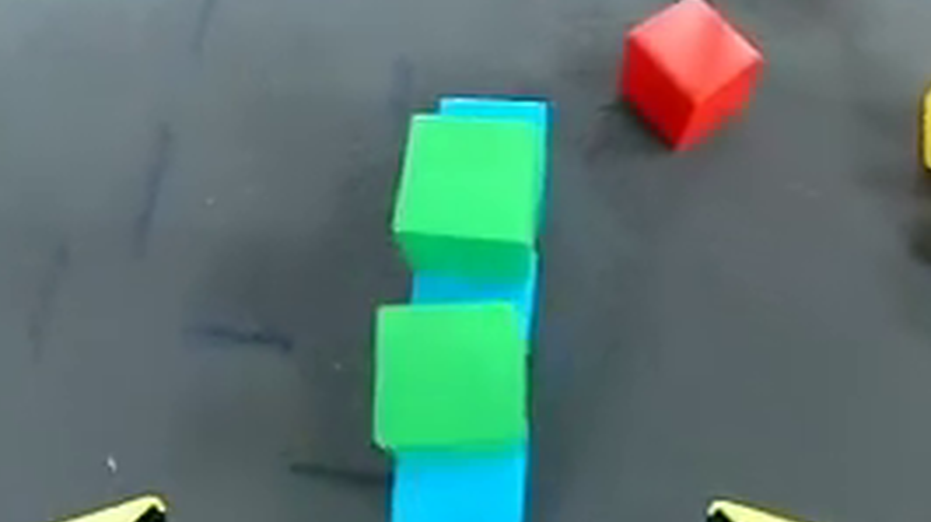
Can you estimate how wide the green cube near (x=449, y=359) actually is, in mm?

Somewhere near 30 millimetres.

